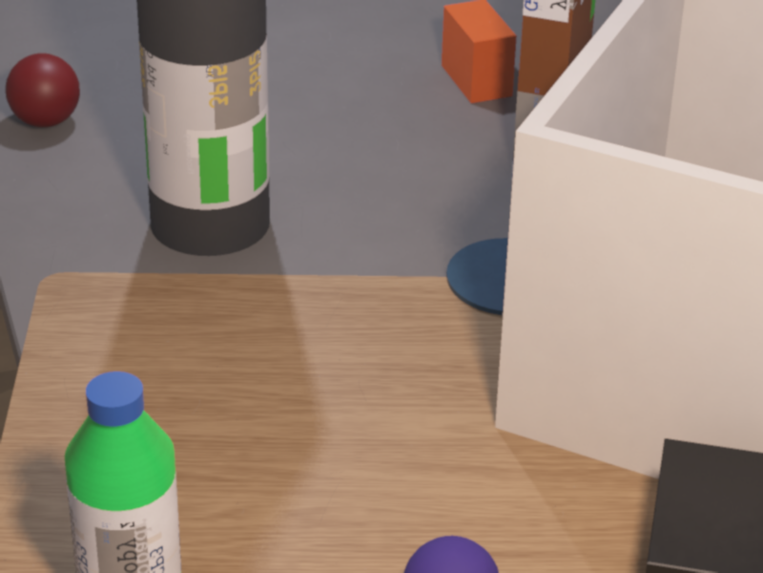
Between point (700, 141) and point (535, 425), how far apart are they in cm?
29.3

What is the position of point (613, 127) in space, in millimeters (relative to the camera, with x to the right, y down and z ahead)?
(151, -103, 1238)

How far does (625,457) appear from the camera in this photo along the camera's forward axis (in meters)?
1.181

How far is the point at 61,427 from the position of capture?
120.7 centimetres

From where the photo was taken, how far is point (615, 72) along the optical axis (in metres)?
1.205

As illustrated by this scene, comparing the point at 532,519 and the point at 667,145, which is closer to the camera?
the point at 532,519

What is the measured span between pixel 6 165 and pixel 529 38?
0.412 m

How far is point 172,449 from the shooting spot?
3.388ft

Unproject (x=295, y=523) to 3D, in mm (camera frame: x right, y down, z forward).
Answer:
(-52, 142, 1139)

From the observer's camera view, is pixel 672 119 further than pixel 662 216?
Yes

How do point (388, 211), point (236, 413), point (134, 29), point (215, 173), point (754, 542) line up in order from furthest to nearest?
point (134, 29) → point (388, 211) → point (215, 173) → point (236, 413) → point (754, 542)

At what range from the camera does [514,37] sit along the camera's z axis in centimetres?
152.6

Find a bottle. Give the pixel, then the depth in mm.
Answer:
[122, 484], 1008 mm

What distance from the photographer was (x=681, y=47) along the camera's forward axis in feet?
4.405

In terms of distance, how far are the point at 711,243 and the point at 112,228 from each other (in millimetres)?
500

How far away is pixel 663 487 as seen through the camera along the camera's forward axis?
106.3 cm

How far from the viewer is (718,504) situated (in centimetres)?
105.3

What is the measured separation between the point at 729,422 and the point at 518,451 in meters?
0.139
